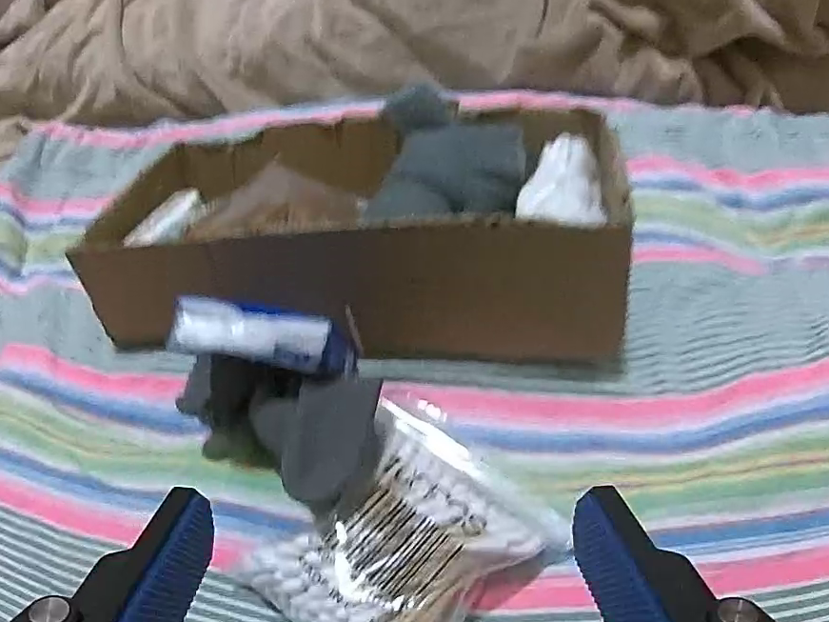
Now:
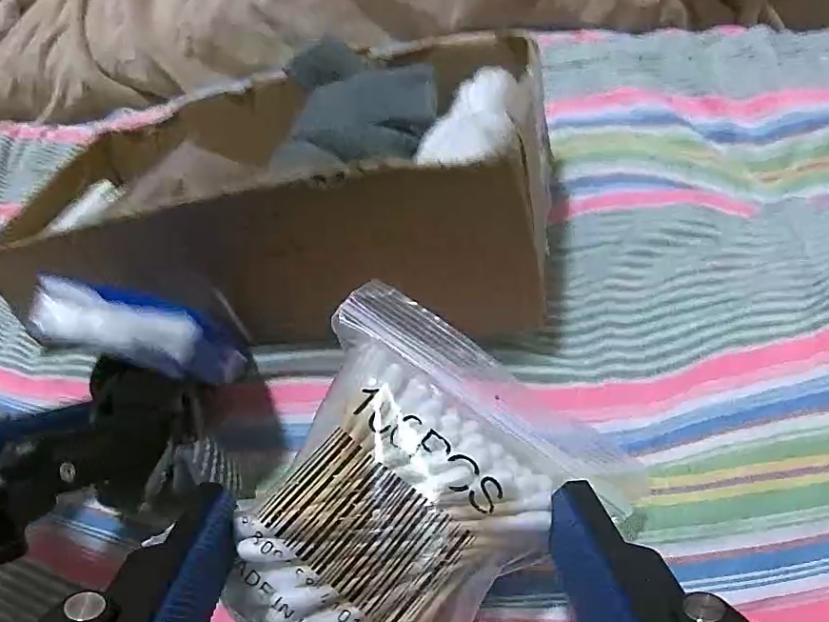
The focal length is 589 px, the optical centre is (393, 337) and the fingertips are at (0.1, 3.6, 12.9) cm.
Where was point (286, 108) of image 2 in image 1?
[373, 145]
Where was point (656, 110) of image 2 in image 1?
[680, 177]
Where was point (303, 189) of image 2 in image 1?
[430, 230]
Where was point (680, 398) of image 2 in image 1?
[720, 410]
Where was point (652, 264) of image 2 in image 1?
[688, 307]
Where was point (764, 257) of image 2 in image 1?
[773, 305]
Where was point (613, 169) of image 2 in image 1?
[645, 226]
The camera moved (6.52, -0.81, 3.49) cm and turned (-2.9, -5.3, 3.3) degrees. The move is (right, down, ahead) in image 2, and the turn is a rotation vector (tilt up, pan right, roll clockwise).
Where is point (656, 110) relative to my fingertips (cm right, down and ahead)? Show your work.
In image 1: (680, 177)
Lens distortion: too large to triangulate
Depth ~ 26.7 cm
Right of the camera ~ 13.6 cm
Down from the camera ~ -11.8 cm
Offset = (right, down, depth) - fingertips = (13.6, -11.8, 26.7) - (0.1, 3.6, 12.9) = (13.5, -15.4, 13.8) cm
Between the fingers? no
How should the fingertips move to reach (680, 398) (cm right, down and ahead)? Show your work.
In image 1: (720, 410)
Lens distortion: too large to triangulate
Depth ~ 16.6 cm
Right of the camera ~ 8.9 cm
Down from the camera ~ 1.9 cm
Offset = (right, down, depth) - fingertips = (8.9, 1.9, 16.6) - (0.1, 3.6, 12.9) = (8.8, -1.7, 3.7) cm
Between the fingers? no
